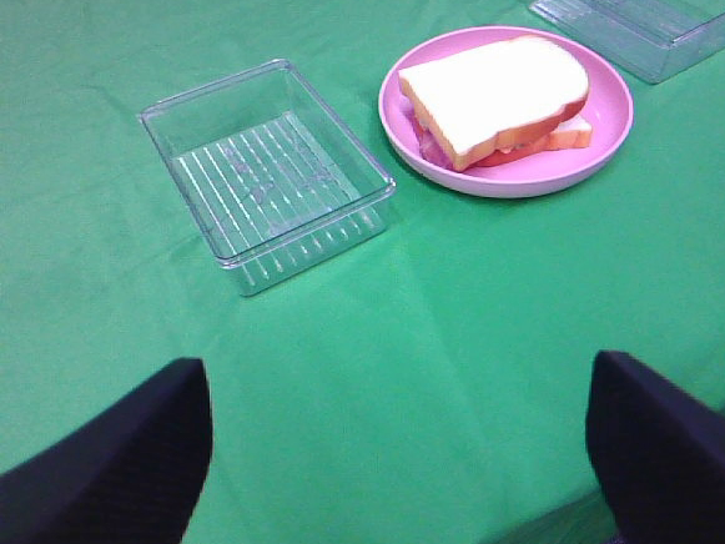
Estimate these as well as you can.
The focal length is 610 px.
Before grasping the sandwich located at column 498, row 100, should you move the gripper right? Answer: Yes.
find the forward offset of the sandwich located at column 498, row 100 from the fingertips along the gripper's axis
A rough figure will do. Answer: 39 cm.
